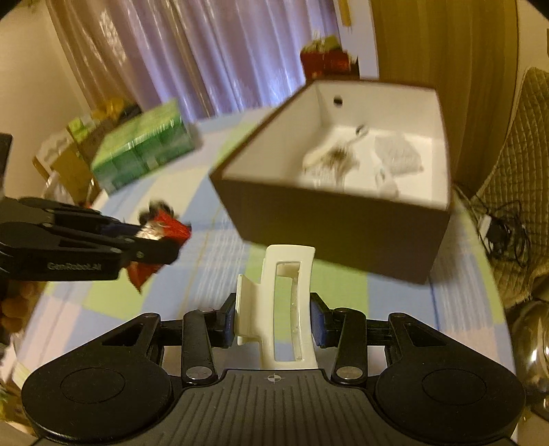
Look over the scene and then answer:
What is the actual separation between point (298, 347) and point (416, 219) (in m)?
0.139

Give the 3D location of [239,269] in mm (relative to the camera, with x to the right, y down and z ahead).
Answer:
(-44, 40, 328)

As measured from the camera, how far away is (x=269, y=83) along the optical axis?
1.368 meters

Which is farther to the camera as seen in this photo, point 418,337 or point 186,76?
point 186,76

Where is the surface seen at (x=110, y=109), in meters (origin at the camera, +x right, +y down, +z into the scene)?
(-1.051, -0.829, 1.264)

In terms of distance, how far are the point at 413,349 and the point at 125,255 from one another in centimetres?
15.8

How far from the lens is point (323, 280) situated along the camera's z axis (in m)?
0.288

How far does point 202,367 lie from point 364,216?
0.609ft

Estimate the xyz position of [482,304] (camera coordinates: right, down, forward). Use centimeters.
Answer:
(23.2, 7.3, 20.7)

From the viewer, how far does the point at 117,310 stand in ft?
1.069

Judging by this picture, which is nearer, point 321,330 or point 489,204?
point 321,330

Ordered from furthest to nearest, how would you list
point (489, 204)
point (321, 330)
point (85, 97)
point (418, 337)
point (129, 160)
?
point (85, 97) > point (489, 204) > point (129, 160) > point (321, 330) > point (418, 337)

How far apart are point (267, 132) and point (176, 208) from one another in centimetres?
22.0

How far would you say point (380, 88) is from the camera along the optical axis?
38.8 cm

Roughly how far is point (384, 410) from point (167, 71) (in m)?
1.735

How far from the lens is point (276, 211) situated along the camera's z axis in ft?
0.867

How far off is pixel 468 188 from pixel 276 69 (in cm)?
120.4

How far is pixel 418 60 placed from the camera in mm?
482

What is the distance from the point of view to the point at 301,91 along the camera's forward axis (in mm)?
412

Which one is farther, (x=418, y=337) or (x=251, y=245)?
(x=251, y=245)

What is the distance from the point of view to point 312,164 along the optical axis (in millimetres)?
416

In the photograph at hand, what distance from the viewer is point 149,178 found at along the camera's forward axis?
1.837 feet

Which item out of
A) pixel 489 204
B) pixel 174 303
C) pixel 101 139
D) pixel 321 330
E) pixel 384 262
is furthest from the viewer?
pixel 101 139
